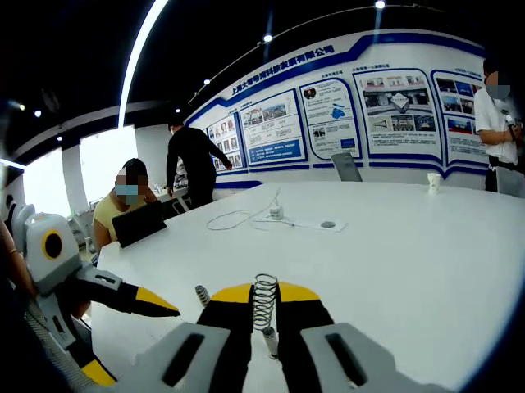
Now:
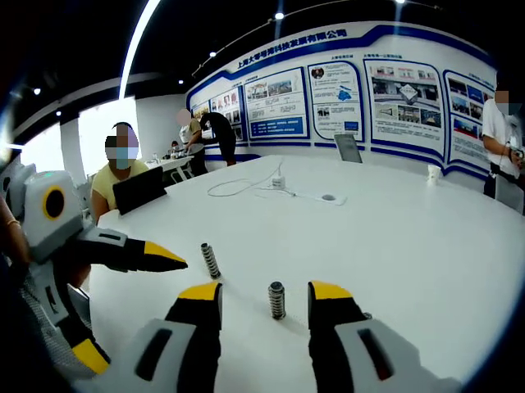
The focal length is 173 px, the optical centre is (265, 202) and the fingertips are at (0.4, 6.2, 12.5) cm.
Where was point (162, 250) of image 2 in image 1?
[154, 297]
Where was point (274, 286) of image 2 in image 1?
[267, 332]
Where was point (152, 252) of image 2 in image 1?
[144, 299]
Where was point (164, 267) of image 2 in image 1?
[157, 313]
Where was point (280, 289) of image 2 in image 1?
[272, 334]
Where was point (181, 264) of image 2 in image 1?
[173, 312]
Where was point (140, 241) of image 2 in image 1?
[134, 286]
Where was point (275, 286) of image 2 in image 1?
[267, 331]
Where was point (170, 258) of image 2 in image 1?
[162, 306]
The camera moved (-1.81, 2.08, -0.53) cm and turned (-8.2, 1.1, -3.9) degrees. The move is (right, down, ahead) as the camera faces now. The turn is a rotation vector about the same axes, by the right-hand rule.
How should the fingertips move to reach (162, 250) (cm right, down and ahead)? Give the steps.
Same point in image 1: (154, 297)
Lens distortion: too large to triangulate
Depth ≈ 14.6 cm
Right of the camera ≈ -10.4 cm
Down from the camera ≈ 4.8 cm
Offset = (right, down, depth) − fingertips = (-10.4, 4.8, 14.6) − (0.4, 6.2, 12.5) = (-10.8, -1.4, 2.1) cm
Between the fingers? no
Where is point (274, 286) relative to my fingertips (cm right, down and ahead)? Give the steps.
Same point in image 1: (267, 332)
Lens distortion: too large to triangulate
Depth ≈ 14.4 cm
Right of the camera ≈ 0.8 cm
Down from the camera ≈ 7.6 cm
Offset = (right, down, depth) − fingertips = (0.8, 7.6, 14.4) − (0.4, 6.2, 12.5) = (0.4, 1.4, 1.9) cm
Between the fingers? no
